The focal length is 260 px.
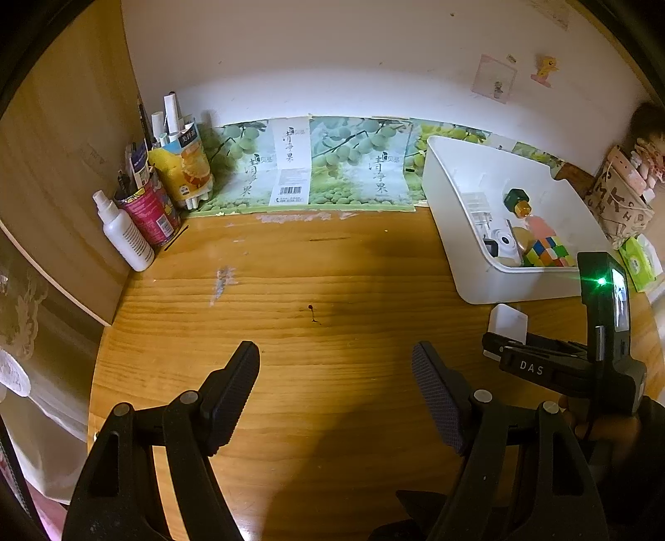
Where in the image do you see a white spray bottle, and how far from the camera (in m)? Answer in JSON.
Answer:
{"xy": [125, 233], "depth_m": 0.242}

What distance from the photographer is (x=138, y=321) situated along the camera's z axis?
253mm

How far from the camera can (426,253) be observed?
1.018 feet

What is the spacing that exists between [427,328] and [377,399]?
92 mm

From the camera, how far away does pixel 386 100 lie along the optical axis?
30.2 cm

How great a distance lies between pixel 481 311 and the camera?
10.42 inches

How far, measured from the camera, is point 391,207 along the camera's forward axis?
354 mm

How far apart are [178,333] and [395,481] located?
10.74 inches

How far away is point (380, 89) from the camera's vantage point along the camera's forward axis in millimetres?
289

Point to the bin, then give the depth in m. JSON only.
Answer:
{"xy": [457, 250], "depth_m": 0.264}

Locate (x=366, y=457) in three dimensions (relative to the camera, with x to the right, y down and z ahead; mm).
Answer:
(30, 160, 186)

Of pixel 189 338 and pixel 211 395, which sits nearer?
pixel 211 395

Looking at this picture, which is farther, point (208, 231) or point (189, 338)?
point (208, 231)

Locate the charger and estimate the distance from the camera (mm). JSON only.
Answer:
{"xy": [508, 323], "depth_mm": 228}

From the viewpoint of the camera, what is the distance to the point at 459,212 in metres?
0.25

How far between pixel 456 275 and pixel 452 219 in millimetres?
65

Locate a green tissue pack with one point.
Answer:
(636, 262)

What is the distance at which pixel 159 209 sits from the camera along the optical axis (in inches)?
11.07

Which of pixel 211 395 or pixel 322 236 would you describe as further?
pixel 322 236

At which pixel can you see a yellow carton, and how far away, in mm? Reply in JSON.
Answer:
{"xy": [183, 171], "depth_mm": 291}

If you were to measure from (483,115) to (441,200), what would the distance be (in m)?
0.20

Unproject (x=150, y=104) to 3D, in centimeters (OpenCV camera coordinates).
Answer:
(-29.5, -28.1, 25.8)
